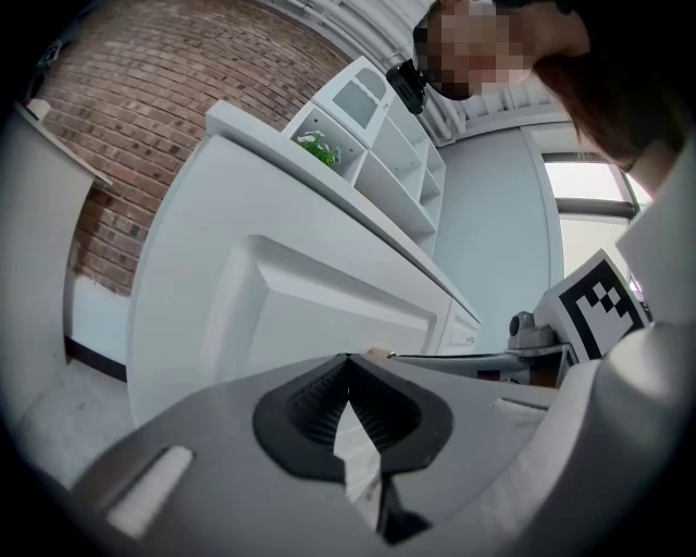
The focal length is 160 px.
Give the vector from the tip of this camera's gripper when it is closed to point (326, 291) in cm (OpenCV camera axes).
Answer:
(-2.6, -4.1, 2.6)

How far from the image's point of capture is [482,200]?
108.0cm

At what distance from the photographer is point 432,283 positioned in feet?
0.732

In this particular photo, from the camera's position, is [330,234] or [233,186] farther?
[330,234]

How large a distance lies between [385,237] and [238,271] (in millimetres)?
125

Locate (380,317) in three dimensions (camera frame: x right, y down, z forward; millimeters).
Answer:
(34, 44, 170)

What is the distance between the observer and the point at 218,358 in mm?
82

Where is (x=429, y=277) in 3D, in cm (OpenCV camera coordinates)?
(11.5, 0.3, 21.9)

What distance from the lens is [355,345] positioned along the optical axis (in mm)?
151

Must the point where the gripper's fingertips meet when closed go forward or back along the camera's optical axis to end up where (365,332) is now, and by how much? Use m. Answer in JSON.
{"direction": "forward", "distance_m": 0.048}

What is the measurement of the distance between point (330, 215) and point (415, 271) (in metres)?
0.129

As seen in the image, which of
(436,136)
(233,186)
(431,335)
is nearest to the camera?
(233,186)

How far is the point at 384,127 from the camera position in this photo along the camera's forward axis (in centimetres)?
70.2

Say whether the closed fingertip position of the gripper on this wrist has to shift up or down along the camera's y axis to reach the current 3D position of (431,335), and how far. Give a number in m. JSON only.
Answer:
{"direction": "down", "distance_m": 0.047}

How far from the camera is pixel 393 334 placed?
185 mm

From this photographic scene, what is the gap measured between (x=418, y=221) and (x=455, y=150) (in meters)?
1.395

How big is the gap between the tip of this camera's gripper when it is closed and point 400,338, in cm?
10.7

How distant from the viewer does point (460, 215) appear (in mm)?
1196

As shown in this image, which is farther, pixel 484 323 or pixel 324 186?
pixel 484 323

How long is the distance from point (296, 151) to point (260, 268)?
3.15 inches

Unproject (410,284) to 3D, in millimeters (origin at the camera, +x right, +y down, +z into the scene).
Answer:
(74, 10, 188)

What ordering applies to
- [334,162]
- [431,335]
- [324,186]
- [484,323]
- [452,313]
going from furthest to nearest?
[484,323]
[334,162]
[452,313]
[431,335]
[324,186]

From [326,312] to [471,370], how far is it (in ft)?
0.356

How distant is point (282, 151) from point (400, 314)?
0.197 metres

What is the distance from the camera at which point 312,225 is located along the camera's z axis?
0.356 feet

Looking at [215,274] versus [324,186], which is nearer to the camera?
[215,274]

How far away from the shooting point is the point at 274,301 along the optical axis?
0.334ft
